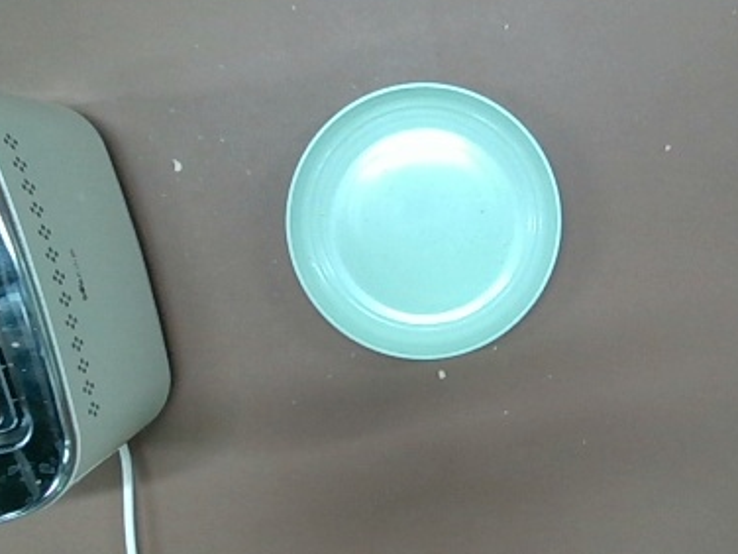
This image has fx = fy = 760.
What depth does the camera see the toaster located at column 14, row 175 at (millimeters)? Roughly 413 mm.
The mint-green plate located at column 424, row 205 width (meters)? Roughly 0.197 m.
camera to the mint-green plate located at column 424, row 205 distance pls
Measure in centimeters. Roughly 56.2 cm.
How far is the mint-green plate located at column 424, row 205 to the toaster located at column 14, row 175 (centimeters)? Roughly 26.9 cm.
